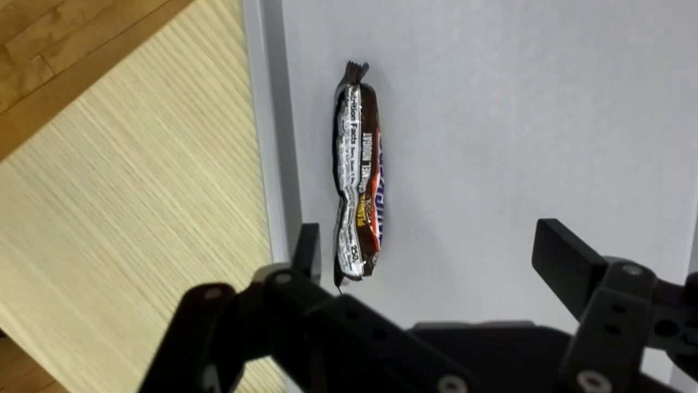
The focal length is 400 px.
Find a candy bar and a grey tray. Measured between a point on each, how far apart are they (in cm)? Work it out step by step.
Candy bar: pixel (357, 180), depth ≈ 23.3 cm
Grey tray: pixel (501, 120), depth ≈ 25.2 cm
Gap in the image plane ≈ 9.9 cm
Depth gap = 25.2 − 23.3 = 1.9 cm
Straight-line distance = √(gap in the image plane² + depth gap²) = √(9.9² + 1.9²) = 10.1 cm
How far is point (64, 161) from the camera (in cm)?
25.6
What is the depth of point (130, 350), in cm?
29.2
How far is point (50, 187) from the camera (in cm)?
26.0
